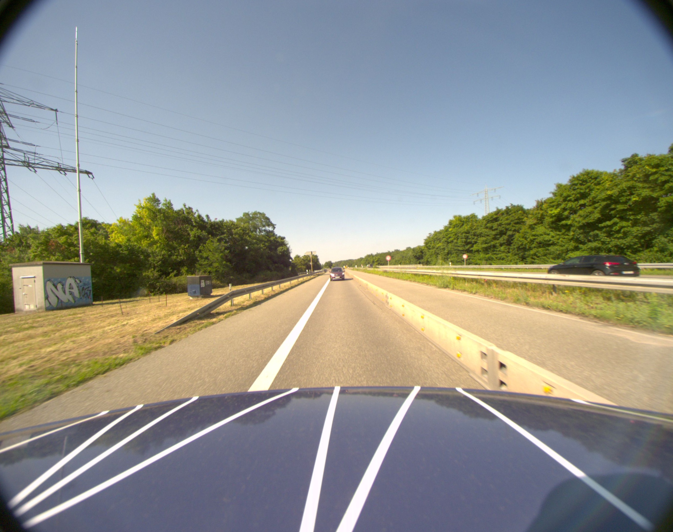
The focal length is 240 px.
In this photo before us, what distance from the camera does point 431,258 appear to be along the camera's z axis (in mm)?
61193

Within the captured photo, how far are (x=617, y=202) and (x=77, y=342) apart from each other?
35.6 meters

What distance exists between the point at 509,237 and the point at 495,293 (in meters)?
29.8

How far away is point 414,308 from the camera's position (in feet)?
29.3

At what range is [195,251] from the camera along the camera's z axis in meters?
28.1

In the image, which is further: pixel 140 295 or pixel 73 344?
pixel 140 295

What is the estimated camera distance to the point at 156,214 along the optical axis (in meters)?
27.5

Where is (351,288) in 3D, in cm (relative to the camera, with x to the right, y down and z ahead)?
(100, 147, 1762)

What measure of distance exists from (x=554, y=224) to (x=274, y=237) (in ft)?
128

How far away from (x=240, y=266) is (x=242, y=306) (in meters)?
28.2

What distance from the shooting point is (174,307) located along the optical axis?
12.3 meters

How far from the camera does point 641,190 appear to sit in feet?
60.3

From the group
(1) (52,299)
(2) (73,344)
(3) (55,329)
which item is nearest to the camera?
(2) (73,344)

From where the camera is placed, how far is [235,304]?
10904 millimetres

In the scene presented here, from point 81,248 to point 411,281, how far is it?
89.9 feet

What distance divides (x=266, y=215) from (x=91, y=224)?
2332 centimetres

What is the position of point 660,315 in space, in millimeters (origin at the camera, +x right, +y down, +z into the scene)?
(6696, 972, 4899)

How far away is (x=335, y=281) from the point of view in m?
26.3

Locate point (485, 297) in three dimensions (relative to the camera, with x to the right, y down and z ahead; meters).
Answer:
(6.51, 1.29, 10.41)

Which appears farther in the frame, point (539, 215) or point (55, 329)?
point (539, 215)

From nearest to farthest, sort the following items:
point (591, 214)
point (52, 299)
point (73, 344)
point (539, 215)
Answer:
point (73, 344)
point (52, 299)
point (591, 214)
point (539, 215)

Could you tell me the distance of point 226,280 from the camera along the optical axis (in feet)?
94.1

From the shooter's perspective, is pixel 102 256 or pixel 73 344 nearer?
pixel 73 344
